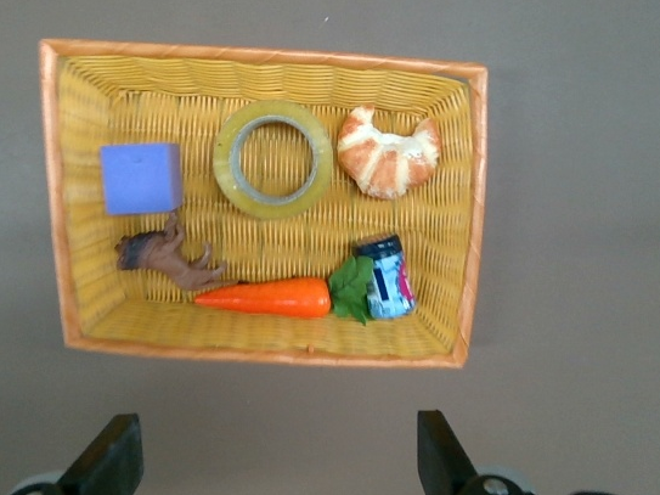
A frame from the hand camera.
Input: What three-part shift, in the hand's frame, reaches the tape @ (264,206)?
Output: left 3.1 cm, up 6.6 cm and forward 28.9 cm
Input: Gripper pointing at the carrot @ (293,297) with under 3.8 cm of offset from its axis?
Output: yes
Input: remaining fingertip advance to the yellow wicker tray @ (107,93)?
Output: about 31.4 cm
